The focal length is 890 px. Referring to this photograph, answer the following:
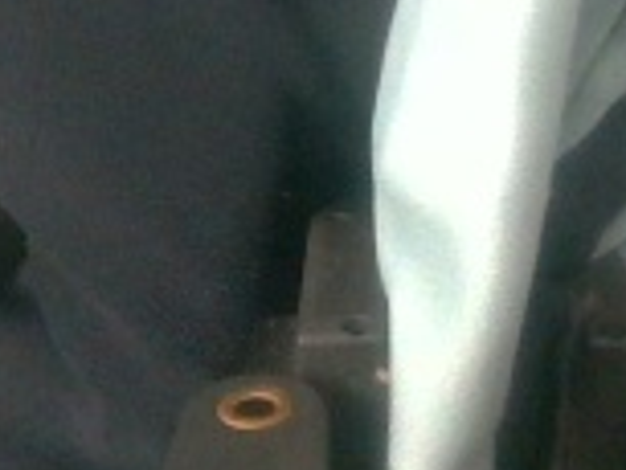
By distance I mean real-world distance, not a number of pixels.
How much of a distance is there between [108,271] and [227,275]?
1.4cm

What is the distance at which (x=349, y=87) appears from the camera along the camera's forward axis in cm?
9.6

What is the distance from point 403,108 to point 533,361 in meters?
0.031

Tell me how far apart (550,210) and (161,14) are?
0.045 m

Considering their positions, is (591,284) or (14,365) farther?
(14,365)

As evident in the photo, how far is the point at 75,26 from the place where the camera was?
0.095 meters

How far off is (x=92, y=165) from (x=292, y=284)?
27mm

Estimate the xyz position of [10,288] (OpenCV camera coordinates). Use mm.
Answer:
(-45, 8, 134)

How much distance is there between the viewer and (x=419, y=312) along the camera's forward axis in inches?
2.61

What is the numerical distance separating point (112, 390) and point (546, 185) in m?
0.076

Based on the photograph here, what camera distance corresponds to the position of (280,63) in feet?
0.312

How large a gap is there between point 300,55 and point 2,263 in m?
0.057

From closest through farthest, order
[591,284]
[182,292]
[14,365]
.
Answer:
[591,284] < [182,292] < [14,365]

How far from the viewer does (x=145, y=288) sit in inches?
4.21

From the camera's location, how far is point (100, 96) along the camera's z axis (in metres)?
0.097

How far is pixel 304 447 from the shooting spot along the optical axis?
0.218 feet

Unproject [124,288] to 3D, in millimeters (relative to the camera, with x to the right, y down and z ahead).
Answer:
(-22, 6, 108)

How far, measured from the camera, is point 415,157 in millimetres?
66

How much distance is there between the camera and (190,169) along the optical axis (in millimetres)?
100

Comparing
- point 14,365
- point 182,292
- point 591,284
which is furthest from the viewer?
point 14,365

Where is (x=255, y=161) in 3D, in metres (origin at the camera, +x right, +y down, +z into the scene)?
(-0.006, -0.008, 0.099)

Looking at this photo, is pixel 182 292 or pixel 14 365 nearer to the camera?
pixel 182 292
